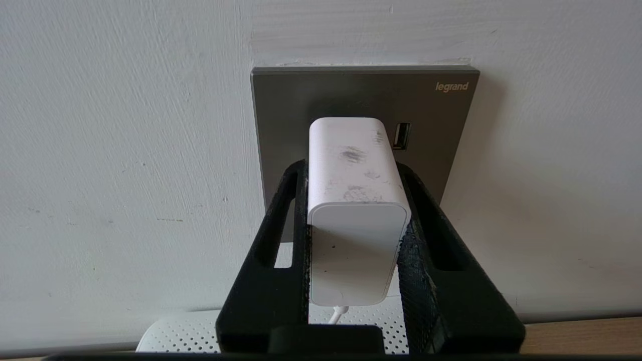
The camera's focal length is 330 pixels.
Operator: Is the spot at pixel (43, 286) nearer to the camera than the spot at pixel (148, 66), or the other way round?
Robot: spot at pixel (148, 66)
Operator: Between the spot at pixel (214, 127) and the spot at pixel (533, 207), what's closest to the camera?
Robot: spot at pixel (214, 127)
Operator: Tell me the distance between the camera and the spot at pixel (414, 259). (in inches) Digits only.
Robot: 3.5
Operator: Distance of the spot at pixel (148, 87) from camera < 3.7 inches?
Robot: No
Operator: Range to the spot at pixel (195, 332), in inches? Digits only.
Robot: 8.0
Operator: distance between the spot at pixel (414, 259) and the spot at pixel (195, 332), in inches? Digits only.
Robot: 6.7
